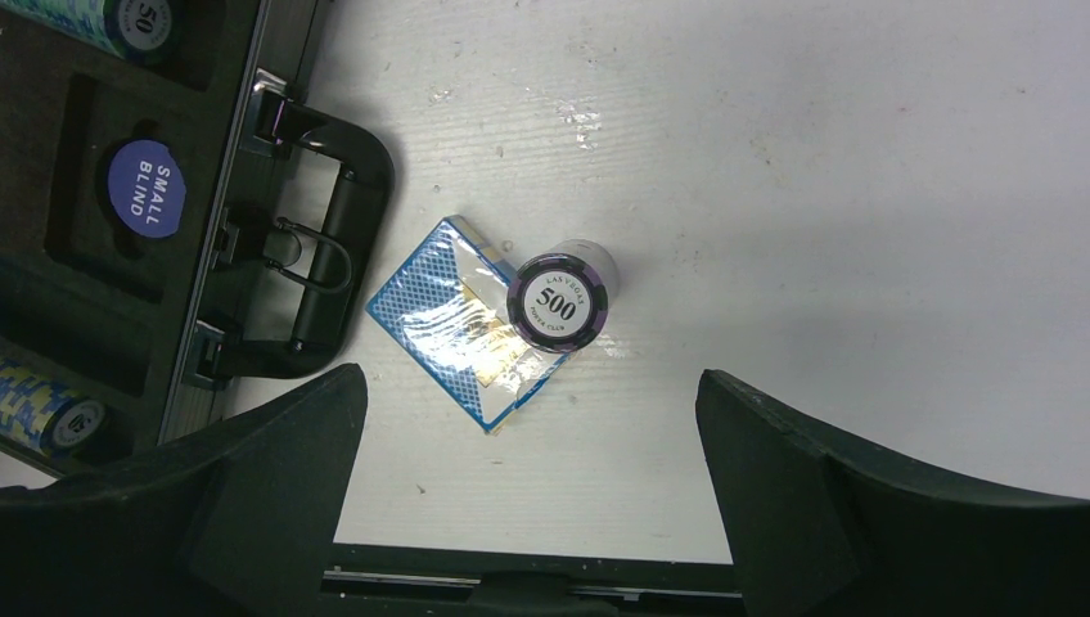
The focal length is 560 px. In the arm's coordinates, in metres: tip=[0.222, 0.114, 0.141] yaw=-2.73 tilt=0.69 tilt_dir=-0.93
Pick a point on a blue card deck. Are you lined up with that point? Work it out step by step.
Blue card deck: pixel (456, 327)
Going straight down, the gripper lands at: (565, 318)
Offset right in the image ~ -0.060 m
Offset up in the image ~ -0.017 m
Image right, in the arm's axes = (cos(yaw), sin(yaw)) = (cos(-2.73), sin(-2.73)) = (-0.916, -0.400)
Image up, in the arm's axes = (-sin(yaw), cos(yaw)) = (0.400, -0.916)
Move = offset right * image right + offset up * image up = -0.060 * (-0.916, -0.400) + (-0.017) * (0.400, -0.916) = (0.048, 0.040) m
Target = tip + move = (0.222, 0.114) + (0.048, 0.040) = (0.270, 0.154) m
Length of the move = sqrt(0.048**2 + 0.040**2) = 0.062 m
Lined up (within 0.02 m)? 0.062 >= 0.02, so no
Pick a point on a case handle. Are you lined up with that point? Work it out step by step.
Case handle: pixel (323, 244)
Going straight down, the gripper lands at: (565, 318)
Offset right in the image ~ -0.128 m
Offset up in the image ~ 0.022 m
Image right, in the arm's axes = (cos(yaw), sin(yaw)) = (cos(-2.73), sin(-2.73)) = (-0.916, -0.400)
Image up, in the arm's axes = (-sin(yaw), cos(yaw)) = (0.400, -0.916)
Move = offset right * image right + offset up * image up = -0.128 * (-0.916, -0.400) + 0.022 * (0.400, -0.916) = (0.126, 0.031) m
Target = tip + move = (0.222, 0.114) + (0.126, 0.031) = (0.348, 0.145) m
Length of the move = sqrt(0.126**2 + 0.031**2) = 0.130 m
Lined up (within 0.02 m)? 0.130 >= 0.02, so no
